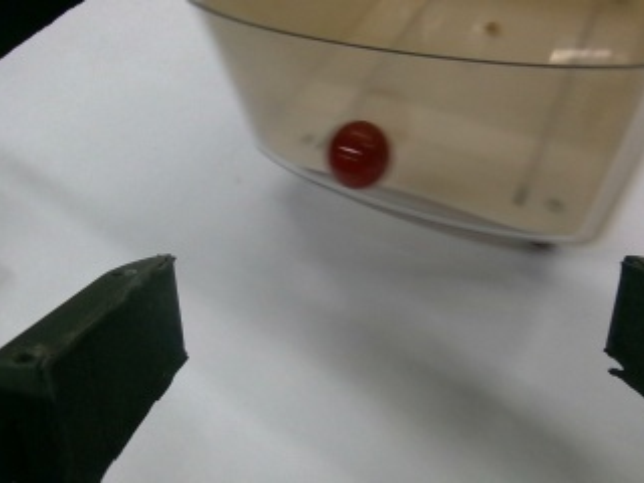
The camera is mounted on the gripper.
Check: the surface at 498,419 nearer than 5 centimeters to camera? no
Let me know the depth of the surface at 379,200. The surface at 379,200 lies at roughly 16.9 centimeters from the camera.
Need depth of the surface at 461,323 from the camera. The camera is separated from the surface at 461,323 by 13.7 centimeters.
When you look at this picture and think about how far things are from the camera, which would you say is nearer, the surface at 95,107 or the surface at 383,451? Comparing the surface at 95,107 and the surface at 383,451, the smaller distance from the camera belongs to the surface at 383,451.
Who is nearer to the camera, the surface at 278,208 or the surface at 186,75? Of the two, the surface at 278,208 and the surface at 186,75, the one nearest the camera is the surface at 278,208.
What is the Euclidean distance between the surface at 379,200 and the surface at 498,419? The distance of the surface at 379,200 from the surface at 498,419 is about 8.7 centimeters.
